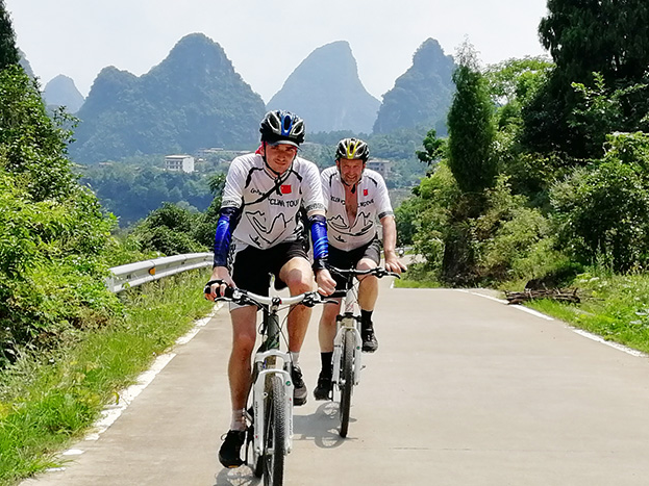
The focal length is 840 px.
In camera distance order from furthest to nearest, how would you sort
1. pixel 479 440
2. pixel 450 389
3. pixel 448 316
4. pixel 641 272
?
pixel 641 272 → pixel 448 316 → pixel 450 389 → pixel 479 440

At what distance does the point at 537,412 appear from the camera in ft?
21.6

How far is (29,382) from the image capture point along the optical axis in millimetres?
7127

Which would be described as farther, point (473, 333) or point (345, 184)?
point (473, 333)

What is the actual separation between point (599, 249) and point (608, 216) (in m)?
0.69

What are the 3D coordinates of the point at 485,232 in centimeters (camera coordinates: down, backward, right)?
(-41, -3309, 635)

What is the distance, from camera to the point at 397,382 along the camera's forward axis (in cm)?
774

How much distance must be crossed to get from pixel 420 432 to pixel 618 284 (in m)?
9.58

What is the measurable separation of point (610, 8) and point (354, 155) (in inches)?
1103

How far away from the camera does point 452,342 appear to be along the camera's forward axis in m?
10.3

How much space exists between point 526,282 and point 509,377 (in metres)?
12.8

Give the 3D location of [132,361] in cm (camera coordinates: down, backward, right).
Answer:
(115, -803, -185)

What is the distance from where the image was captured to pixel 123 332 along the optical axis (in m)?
9.47

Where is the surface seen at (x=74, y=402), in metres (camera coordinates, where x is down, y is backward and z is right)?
(1.18, -6.13, -1.84)

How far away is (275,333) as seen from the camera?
4.51 metres

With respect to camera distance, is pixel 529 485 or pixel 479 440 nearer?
pixel 529 485

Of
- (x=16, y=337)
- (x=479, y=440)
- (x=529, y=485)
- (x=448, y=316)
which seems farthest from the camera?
(x=448, y=316)

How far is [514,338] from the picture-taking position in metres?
10.7

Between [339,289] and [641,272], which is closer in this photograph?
[339,289]

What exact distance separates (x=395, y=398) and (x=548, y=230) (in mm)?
20613

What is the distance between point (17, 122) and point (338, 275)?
15.2 m

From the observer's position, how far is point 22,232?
28.4ft

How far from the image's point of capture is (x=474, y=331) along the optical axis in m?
11.4
